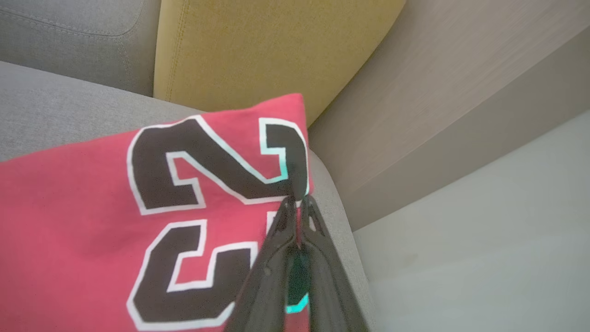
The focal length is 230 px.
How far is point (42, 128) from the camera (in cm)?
18.5
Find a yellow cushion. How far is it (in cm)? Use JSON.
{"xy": [250, 51], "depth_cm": 32.1}
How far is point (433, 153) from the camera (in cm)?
33.5
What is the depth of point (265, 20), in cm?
28.9
